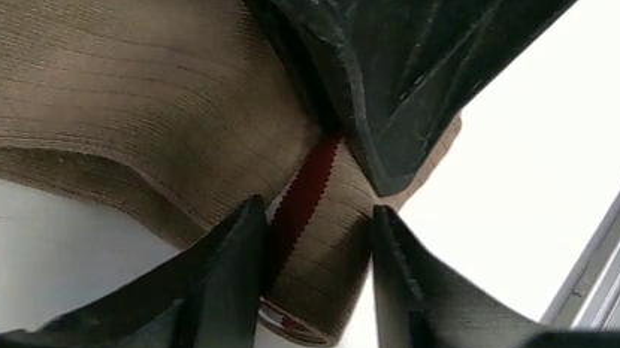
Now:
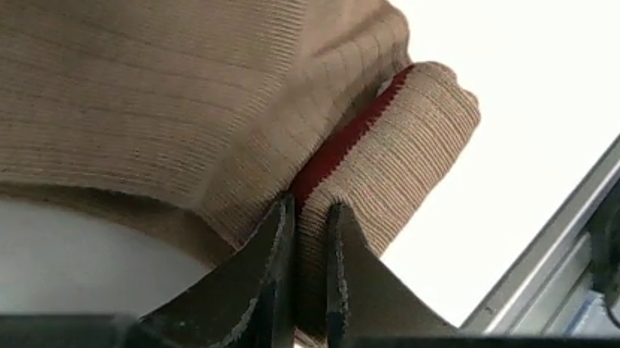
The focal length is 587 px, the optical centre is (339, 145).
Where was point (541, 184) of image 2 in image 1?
[597, 162]
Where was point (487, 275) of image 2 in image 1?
[563, 259]
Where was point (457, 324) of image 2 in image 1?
[544, 312]
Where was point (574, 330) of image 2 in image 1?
out of view
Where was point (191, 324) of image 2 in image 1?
on the gripper
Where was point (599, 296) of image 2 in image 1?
out of view
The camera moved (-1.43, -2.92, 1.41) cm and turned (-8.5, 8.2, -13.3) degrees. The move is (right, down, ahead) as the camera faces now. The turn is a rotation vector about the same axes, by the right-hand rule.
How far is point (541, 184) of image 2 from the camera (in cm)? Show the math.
In image 1: (597, 162)
Lens distortion: small
Without the rotation = (597, 162) rotated by (8.5, -8.2, 13.3) degrees = (502, 123)
Disparity in y = 123 - 184 = -61 px
Pixels from centre = 123 - 145 = -22 px
Depth = (focal length * move down - pixels from centre * move ahead) / disparity = (587 * (-2.92) - (-22) * 1.41) / (-61) = (-1714.04 - (-31.02)) / (-61) = -1683.02 / (-61) = 27.6 cm
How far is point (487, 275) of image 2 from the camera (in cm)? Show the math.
In image 1: (563, 259)
Lens distortion: small
Without the rotation = (563, 259) rotated by (8.5, -8.2, 13.3) degrees = (448, 204)
Disparity in y = 204 - 275 = -71 px
Pixels from centre = 204 - 145 = 59 px
Depth = (focal length * move down - pixels from centre * move ahead) / disparity = (587 * (-2.92) - 59 * 1.41) / (-71) = (-1714.04 - 83.19) / (-71) = -1797.23 / (-71) = 25.3 cm
